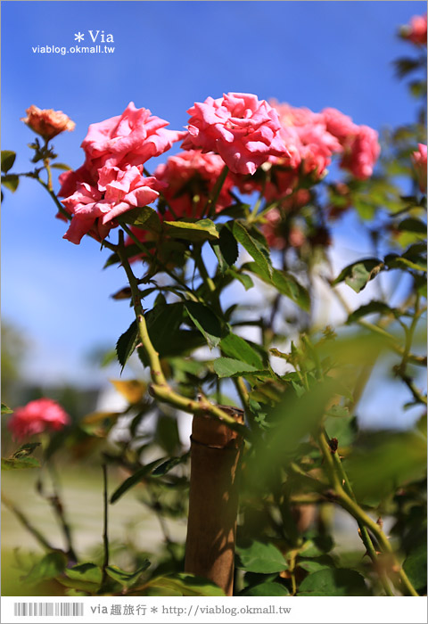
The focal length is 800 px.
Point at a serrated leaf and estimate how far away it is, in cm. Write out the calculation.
Pixel: (186, 585)
Edge pixels: (135, 588), (223, 591)
Size in pixels = √((223 − 135)² + (591 − 588)²) = 88 px
Actual size ≈ 7.6 cm
Distance = focal length × actual size / size in pixels = 800 × 7.6 / 88 = 69.1 cm
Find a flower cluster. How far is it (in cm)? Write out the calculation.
Pixel: (113, 171)
Edge pixels: (69, 239), (151, 114)
Size in pixels = √((151 − 69)² + (239 − 114)²) = 149 px
Actual size ≈ 13.2 cm
Distance = focal length × actual size / size in pixels = 800 × 13.2 / 149 = 70.9 cm
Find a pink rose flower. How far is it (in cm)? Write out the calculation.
Pixel: (236, 131)
Edge pixels: (190, 119), (285, 146)
Size in pixels = √((285 − 190)² + (146 − 119)²) = 99 px
Actual size ≈ 8.9 cm
Distance = focal length × actual size / size in pixels = 800 × 8.9 / 99 = 71.9 cm
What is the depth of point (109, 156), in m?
0.71
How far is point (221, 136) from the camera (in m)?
0.71
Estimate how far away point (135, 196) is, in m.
0.68
